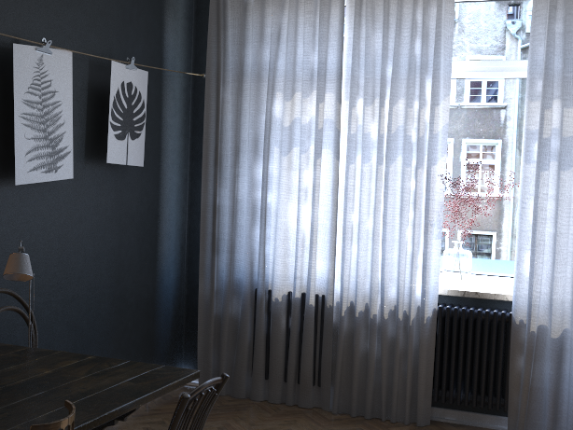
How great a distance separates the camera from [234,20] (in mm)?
5388

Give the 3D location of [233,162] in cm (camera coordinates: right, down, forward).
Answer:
(-35, -34, 543)

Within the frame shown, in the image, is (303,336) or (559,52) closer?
(559,52)

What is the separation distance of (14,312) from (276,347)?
186 cm

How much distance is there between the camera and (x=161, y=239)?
5448 mm

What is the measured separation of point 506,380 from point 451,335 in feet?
1.40

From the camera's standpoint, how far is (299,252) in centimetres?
530

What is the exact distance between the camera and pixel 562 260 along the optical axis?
4.71m

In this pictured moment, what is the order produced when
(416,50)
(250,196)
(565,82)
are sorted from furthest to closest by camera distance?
(250,196) > (416,50) > (565,82)

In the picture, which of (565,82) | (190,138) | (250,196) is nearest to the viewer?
(565,82)

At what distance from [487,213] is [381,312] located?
937 millimetres

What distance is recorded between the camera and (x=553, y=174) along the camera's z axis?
4.75 m

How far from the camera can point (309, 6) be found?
5225mm

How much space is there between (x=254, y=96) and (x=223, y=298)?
4.40ft

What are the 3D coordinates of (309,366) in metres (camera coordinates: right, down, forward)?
(0.15, 0.97, 5.27)

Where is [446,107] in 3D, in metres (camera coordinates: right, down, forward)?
(0.95, -0.64, 4.96)

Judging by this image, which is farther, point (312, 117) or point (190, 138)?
point (190, 138)

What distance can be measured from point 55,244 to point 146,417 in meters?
1.29

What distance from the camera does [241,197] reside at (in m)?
5.46

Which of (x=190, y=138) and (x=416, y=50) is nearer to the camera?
(x=416, y=50)

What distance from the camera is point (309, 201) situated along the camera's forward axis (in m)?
5.32

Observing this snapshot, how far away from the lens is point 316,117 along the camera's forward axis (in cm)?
521

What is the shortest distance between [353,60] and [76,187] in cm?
184
